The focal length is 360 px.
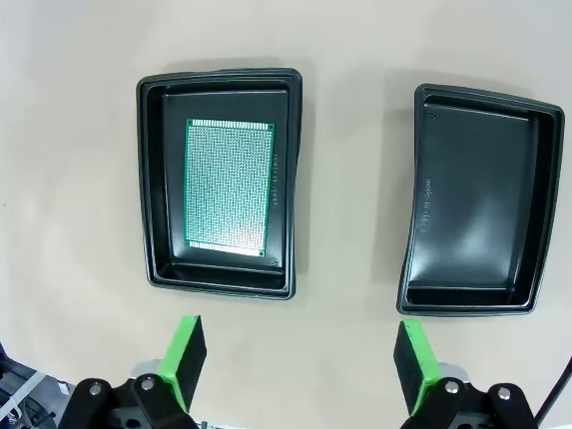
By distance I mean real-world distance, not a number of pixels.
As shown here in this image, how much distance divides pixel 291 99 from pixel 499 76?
0.18m

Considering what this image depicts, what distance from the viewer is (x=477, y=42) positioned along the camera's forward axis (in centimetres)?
25.4

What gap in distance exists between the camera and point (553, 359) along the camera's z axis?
1.019 feet

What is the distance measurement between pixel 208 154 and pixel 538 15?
340 mm

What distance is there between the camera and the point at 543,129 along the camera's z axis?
25.3 centimetres

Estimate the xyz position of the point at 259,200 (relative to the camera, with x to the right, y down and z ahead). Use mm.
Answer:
(-24, -13, 316)

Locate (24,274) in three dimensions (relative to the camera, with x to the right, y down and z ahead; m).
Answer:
(-0.354, 0.078, 0.387)

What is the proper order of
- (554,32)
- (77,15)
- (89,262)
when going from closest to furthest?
(554,32), (77,15), (89,262)

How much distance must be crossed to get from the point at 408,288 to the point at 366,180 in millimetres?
107

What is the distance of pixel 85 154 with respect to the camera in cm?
33.1

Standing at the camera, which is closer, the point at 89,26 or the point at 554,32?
the point at 554,32

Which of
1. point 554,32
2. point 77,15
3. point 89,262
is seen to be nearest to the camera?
point 554,32

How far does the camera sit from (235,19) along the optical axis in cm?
28.0

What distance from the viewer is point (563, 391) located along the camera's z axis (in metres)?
0.32

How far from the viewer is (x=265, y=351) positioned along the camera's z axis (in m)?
0.35

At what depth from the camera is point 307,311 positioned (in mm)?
336

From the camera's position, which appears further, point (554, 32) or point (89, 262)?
point (89, 262)

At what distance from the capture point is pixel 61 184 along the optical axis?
1.126 ft

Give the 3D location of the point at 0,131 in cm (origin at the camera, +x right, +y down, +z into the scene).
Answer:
(-36.3, -10.9, 34.2)

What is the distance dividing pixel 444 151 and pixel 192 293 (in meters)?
0.28

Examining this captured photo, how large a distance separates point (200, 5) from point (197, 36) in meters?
0.03

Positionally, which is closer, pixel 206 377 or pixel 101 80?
pixel 101 80

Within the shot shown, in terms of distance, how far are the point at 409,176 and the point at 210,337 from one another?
25.8 cm
